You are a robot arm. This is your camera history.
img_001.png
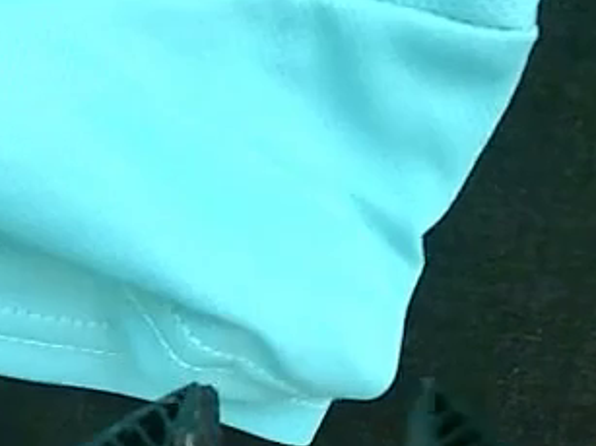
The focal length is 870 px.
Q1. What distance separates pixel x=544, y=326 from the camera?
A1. 7.1 inches

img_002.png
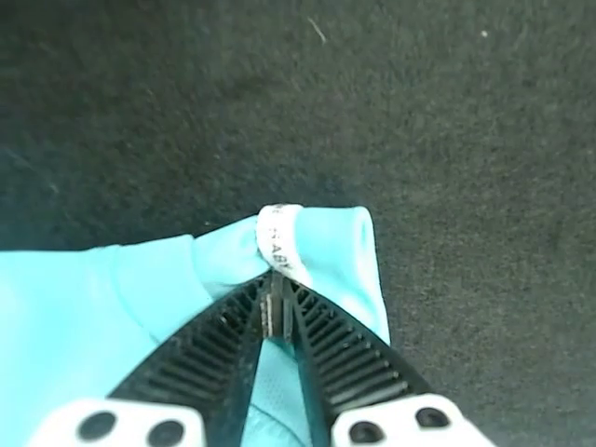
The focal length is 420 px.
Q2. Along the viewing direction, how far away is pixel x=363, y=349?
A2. 3.8 inches

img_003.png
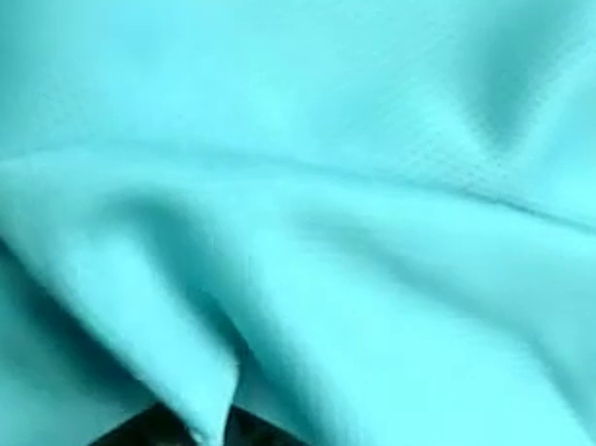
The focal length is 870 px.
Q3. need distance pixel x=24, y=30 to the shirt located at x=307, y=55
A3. 1.7 inches

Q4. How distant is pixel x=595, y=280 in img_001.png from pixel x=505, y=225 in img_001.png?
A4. 0.9 inches

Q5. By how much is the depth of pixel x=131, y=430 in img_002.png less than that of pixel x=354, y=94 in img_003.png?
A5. 2.6 inches

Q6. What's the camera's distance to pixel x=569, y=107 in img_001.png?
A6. 6.3 inches

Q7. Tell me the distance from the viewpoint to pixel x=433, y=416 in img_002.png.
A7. 3.1 inches

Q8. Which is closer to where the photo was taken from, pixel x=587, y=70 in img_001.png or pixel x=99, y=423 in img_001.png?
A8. pixel x=587, y=70 in img_001.png

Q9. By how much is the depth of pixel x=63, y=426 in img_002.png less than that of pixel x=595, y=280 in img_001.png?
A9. 4.1 inches

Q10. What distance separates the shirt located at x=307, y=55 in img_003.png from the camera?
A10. 5.4 inches

